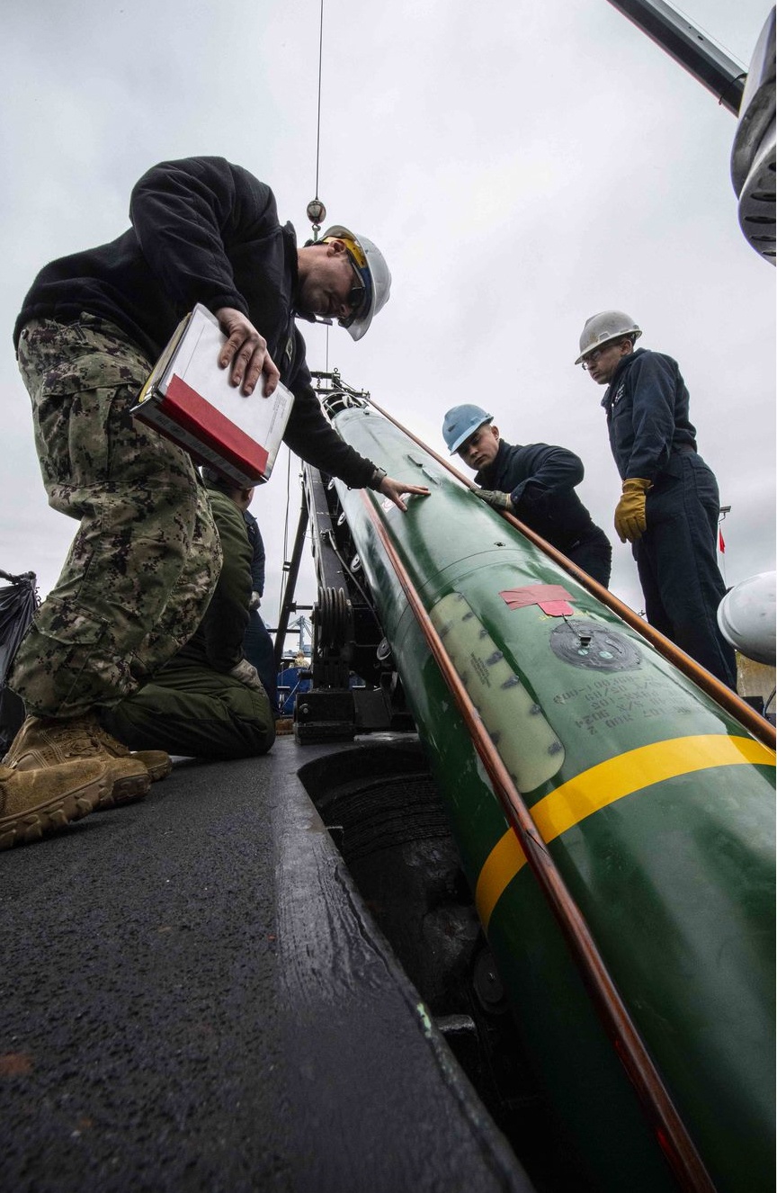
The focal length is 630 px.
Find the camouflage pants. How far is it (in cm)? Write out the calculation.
Pixel: (118, 529)
Edges: (93, 318), (118, 701)
Apparent size = √((118 - 93)² + (701 - 318)²) = 384 px
Physical size ≈ 65.7 cm
Depth = focal length × physical size / apparent size = 630 × 65.7 / 384 = 107.8 cm
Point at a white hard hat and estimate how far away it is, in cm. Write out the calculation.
Pixel: (369, 275)
Edges: (354, 233), (361, 336)
Apparent size = √((361 - 354)² + (336 - 233)²) = 103 px
Physical size ≈ 26.5 cm
Depth = focal length × physical size / apparent size = 630 × 26.5 / 103 = 162.1 cm
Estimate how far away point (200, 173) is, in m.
1.158
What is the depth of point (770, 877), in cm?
64.9
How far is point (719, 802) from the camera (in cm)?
70.6
